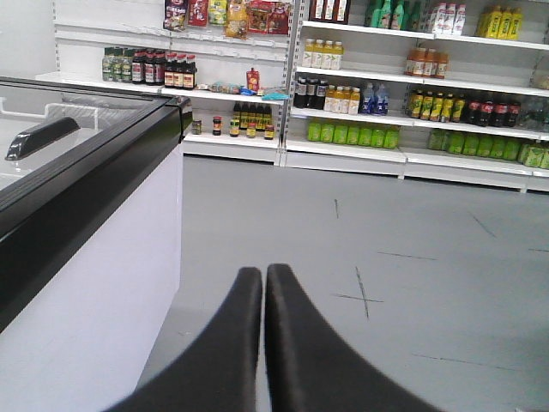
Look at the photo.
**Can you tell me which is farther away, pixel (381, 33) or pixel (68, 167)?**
Pixel (381, 33)

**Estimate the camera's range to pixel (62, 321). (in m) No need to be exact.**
Approximately 0.5 m

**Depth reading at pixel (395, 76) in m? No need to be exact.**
Approximately 2.9 m

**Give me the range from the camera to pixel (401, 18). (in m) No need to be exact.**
Approximately 2.8 m

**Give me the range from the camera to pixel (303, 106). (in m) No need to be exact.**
Approximately 3.1 m

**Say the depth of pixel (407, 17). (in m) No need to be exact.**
Approximately 3.0 m

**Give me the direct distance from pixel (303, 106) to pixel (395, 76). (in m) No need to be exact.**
Approximately 0.7 m

